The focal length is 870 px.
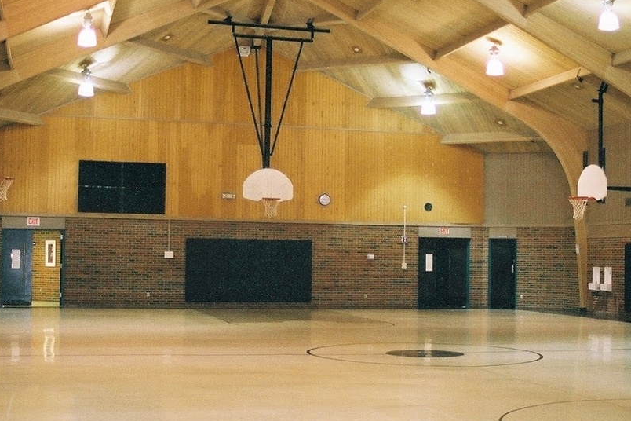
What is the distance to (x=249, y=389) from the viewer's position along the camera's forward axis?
907cm

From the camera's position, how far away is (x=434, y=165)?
24.5 metres

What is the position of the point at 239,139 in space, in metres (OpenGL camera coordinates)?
(-2.00, 1.88, -23.33)

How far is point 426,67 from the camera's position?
2084 centimetres

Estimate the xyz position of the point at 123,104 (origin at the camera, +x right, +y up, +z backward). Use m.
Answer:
(-4.92, 2.70, -22.74)

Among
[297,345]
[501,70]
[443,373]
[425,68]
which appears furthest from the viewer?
[425,68]

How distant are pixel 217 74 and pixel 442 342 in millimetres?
11609

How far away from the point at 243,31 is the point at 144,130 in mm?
3785

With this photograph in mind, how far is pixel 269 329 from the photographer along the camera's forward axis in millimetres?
16847

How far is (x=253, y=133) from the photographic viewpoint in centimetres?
2339

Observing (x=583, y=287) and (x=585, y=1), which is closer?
(x=585, y=1)

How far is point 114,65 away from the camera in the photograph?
2113cm

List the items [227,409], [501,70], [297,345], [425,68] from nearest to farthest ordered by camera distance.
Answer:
[227,409] < [297,345] < [501,70] < [425,68]

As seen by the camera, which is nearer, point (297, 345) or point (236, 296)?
point (297, 345)

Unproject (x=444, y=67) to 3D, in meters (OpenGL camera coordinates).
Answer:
(2.91, 3.22, -19.71)

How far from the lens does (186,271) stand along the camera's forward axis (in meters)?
23.2

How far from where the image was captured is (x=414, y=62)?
20.9m

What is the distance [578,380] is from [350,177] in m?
14.5

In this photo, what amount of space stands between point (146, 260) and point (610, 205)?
39.3ft

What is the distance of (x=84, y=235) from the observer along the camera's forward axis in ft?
74.4

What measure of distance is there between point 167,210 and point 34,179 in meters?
3.36

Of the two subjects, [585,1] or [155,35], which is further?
[155,35]

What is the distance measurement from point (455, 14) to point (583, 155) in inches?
233
